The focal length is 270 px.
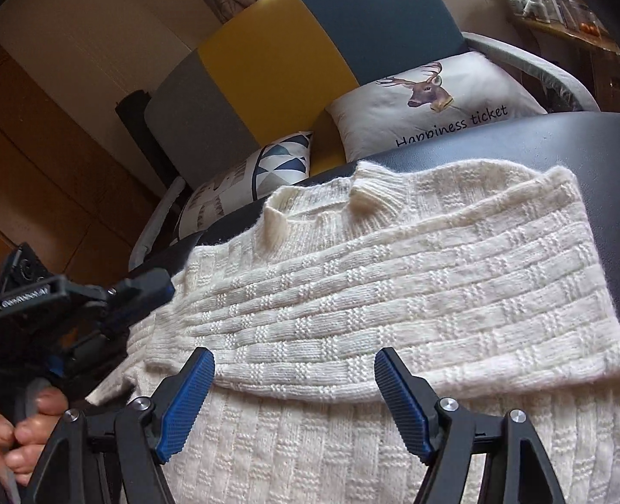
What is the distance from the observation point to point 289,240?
257 millimetres

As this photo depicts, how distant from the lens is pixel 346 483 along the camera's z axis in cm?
10.1

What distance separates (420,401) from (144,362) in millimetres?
299

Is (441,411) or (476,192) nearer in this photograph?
(441,411)

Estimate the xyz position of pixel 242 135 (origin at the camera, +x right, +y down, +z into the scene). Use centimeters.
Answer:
(-22.0, -40.0, 81.5)

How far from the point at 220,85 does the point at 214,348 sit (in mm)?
827

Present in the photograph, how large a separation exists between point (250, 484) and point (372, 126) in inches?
24.44

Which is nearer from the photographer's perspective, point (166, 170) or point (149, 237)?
point (149, 237)

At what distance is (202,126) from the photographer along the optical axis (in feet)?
2.67

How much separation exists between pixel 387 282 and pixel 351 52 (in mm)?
718

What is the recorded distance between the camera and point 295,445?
0.13 metres

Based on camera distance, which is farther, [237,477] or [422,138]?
[422,138]

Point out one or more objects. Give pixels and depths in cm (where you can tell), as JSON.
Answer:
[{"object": "black leather-look worktop", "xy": [578, 148]}, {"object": "deer-print cushion", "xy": [432, 101], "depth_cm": 46.2}, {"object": "cream knitted sweater", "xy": [384, 321], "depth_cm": 15.9}]

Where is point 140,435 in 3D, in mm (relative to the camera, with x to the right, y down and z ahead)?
(-45, 48, 47)

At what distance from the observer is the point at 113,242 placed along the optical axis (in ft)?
3.59

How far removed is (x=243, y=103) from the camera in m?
0.74

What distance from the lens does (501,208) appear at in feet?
0.52

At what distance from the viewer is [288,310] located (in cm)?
20.1
